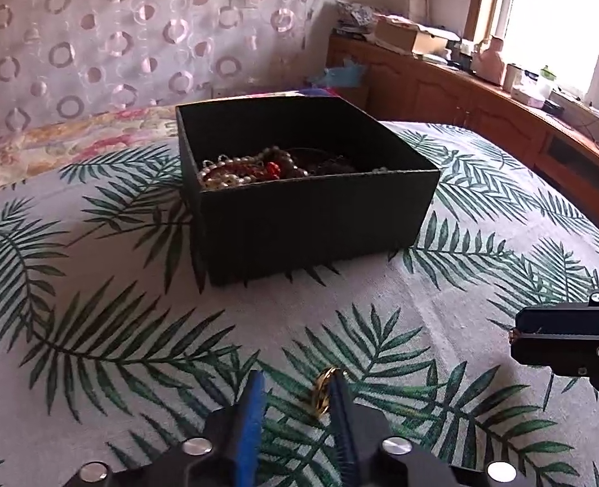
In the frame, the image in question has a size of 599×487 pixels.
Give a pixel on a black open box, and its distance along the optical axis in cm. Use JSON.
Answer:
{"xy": [309, 215], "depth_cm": 16.0}

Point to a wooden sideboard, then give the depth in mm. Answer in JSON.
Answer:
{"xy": [466, 97], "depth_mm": 1266}

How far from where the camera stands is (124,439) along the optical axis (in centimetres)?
10.5

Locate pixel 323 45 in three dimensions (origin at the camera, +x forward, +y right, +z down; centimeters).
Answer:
(196.7, 15.1, -128.4)

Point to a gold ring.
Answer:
(323, 396)

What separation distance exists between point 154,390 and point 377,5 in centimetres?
242.7

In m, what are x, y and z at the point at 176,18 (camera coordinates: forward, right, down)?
(1.511, -0.647, -1.253)

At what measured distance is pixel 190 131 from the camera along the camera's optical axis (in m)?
0.227

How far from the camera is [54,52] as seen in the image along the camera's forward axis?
1.267m

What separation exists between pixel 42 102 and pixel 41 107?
0.097 feet

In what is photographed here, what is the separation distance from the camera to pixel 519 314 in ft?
0.501

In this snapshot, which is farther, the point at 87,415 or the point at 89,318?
the point at 89,318

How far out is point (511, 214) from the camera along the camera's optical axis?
26.8 cm

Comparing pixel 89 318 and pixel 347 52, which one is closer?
pixel 89 318

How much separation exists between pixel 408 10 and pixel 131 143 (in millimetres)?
1718

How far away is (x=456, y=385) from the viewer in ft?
0.453

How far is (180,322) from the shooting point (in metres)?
0.151

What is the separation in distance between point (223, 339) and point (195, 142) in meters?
0.150

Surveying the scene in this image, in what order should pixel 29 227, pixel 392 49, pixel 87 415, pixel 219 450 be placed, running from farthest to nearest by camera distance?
pixel 392 49 > pixel 29 227 > pixel 87 415 > pixel 219 450

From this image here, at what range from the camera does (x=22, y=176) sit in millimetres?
767
